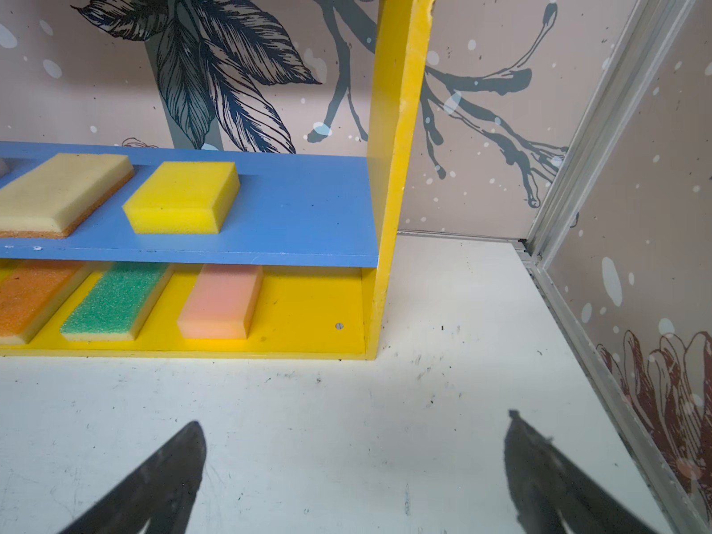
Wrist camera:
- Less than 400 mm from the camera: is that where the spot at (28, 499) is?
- Yes
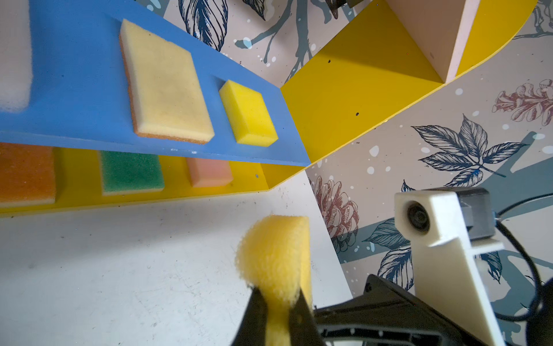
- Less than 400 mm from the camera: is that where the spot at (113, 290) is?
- Yes
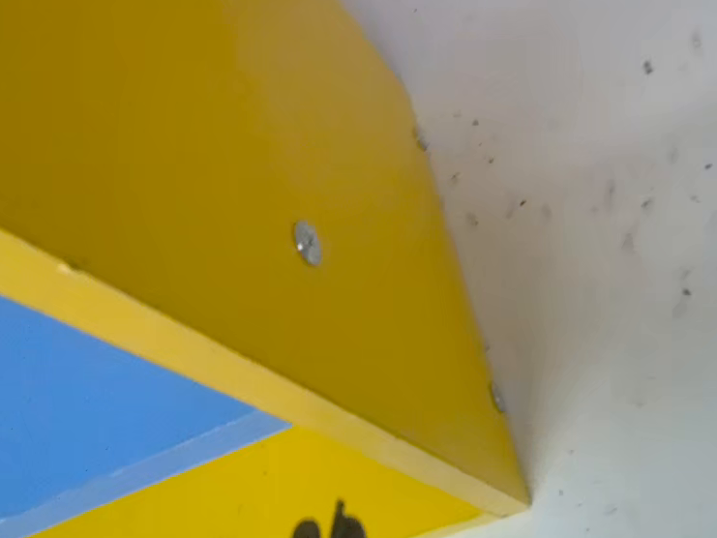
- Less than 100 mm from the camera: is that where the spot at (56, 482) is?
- No
